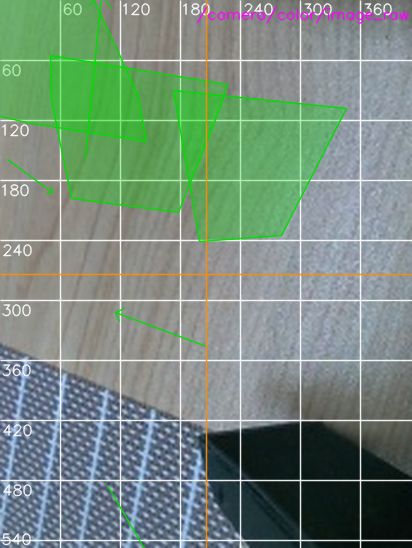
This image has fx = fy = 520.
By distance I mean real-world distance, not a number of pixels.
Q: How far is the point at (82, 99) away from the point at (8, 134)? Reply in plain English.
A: The direct distance between the point at (82, 99) and the point at (8, 134) works out to 2.5 cm.
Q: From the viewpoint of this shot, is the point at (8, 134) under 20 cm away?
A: Yes
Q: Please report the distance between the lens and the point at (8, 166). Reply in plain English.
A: Measured from the camera, the point at (8, 166) is 13.2 cm away.
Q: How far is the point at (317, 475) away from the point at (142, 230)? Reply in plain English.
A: Straight-line distance, the point at (317, 475) to the point at (142, 230): 6.3 cm.
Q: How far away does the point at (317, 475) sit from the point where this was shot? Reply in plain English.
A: From the lens, the point at (317, 475) is about 7.3 cm away.
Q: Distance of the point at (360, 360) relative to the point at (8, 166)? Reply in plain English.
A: The segment joining the point at (8, 166) and the point at (360, 360) has a length of 9.7 cm.
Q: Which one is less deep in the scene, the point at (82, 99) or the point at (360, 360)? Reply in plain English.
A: The point at (82, 99) and the point at (360, 360) differ in depth, and the closer of them is the point at (360, 360).
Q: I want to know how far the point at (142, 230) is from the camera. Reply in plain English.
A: The point at (142, 230) is at a depth of 11.5 cm.
